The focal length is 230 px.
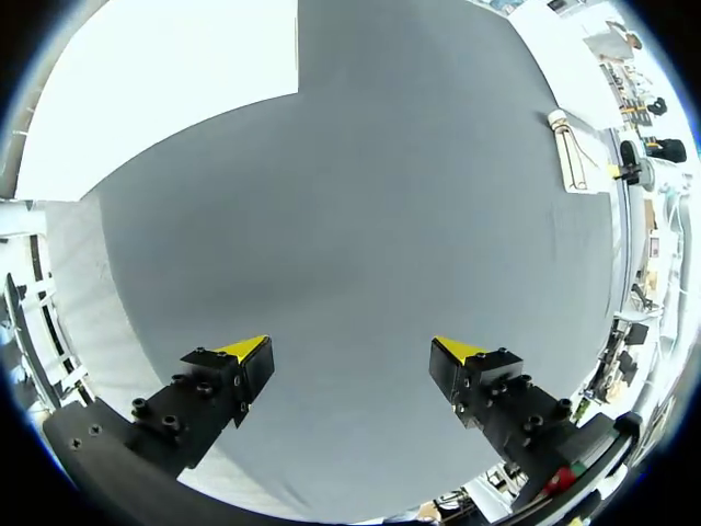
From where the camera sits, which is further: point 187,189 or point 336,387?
point 336,387

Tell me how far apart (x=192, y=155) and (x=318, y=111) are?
14.9cm

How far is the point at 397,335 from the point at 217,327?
209 millimetres

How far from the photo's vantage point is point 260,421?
0.812ft

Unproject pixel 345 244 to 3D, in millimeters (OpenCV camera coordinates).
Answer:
(-5, -17, 237)

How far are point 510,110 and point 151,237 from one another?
1.820 ft

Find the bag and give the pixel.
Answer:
(572, 149)

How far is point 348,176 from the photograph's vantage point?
0.228 meters

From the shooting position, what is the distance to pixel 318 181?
0.224 meters

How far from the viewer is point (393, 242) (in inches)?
9.67

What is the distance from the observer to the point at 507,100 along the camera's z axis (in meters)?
0.254

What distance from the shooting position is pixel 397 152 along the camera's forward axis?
0.234 metres

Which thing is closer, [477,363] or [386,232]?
[477,363]

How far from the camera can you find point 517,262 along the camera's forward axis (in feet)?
0.935

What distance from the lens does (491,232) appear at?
10.58 inches

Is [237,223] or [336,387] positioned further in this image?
[336,387]

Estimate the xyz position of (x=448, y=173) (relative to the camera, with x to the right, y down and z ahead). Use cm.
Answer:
(11.8, -10.5, 24.8)

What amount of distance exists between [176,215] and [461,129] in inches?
14.24
